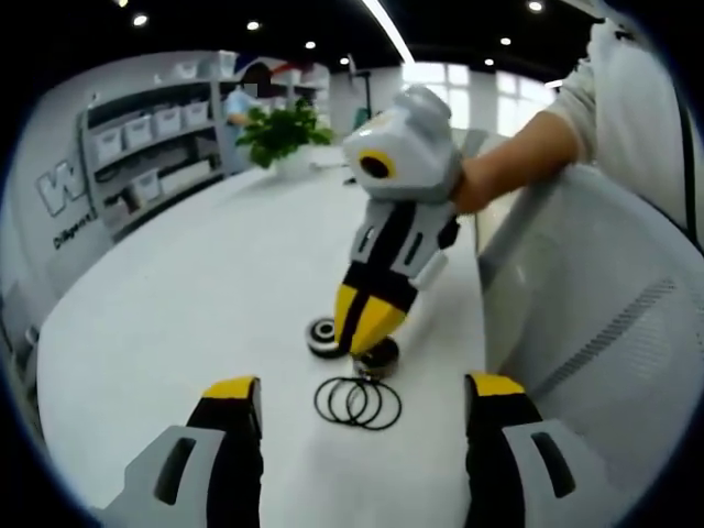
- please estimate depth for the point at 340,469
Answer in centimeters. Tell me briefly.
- From the viewpoint of this photo, the point at 340,469 is 12.2cm away.
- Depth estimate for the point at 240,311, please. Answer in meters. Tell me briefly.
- The z-distance from the camera to the point at 240,311 is 0.261m.
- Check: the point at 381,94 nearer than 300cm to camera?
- No.
